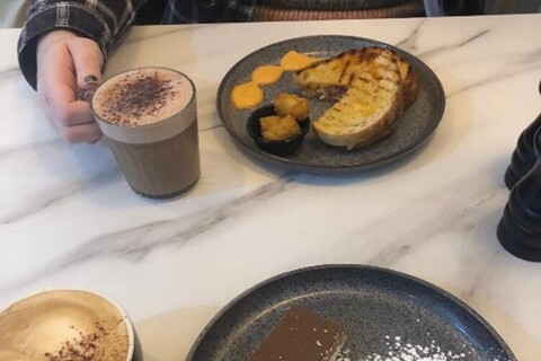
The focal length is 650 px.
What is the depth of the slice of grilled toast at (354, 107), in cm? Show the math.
Edge pixels: (312, 122), (404, 88)
Physical size: about 15.6 cm
Size in pixels = sqrt((404 - 312)^2 + (122 - 88)^2) = 98 px
Depth = focal length * physical size / size in pixels = 650 * 15.6 / 98 = 103.5 cm
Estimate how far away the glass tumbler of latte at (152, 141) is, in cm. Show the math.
Edge pixels: (149, 66), (149, 198)
Physical size: about 18.1 cm
Size in pixels = 198 - 66 = 132 px
Depth = focal length * physical size / size in pixels = 650 * 18.1 / 132 = 89.1 cm
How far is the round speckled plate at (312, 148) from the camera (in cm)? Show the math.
Edge pixels: (216, 101), (446, 102)
Physical size: about 37.3 cm
Size in pixels = sqrt((446 - 216)^2 + (102 - 101)^2) = 230 px
Depth = focal length * physical size / size in pixels = 650 * 37.3 / 230 = 105.4 cm
